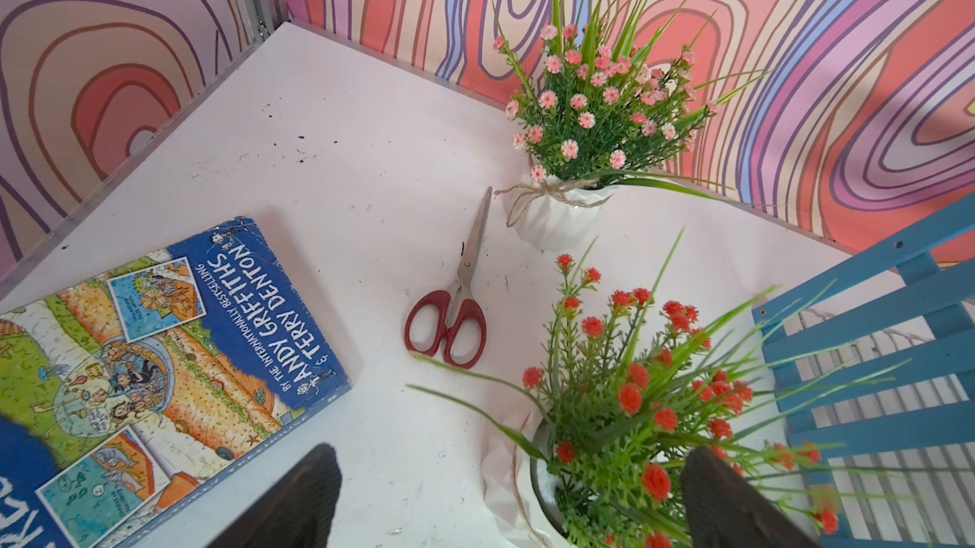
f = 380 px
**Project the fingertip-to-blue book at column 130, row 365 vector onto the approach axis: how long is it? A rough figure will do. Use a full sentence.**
Measured along the approach axis, the fingertips are short of the blue book at column 130, row 365 by 4 inches.

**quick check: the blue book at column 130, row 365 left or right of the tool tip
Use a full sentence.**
In this image, the blue book at column 130, row 365 sits on the gripper's left.

